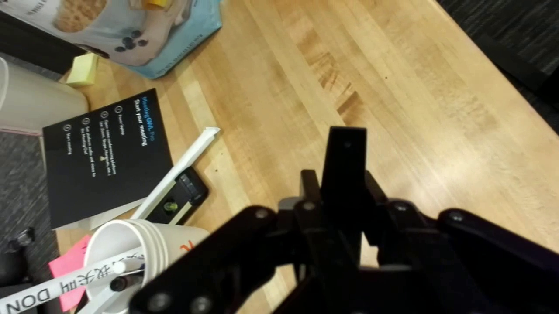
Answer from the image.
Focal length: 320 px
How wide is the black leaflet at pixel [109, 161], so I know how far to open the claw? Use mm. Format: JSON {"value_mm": 171}
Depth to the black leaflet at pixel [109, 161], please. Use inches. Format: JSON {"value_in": 17.1}
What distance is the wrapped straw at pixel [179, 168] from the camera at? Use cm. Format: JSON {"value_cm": 39.1}
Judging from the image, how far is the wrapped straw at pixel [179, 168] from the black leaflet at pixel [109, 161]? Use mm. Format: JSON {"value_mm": 116}
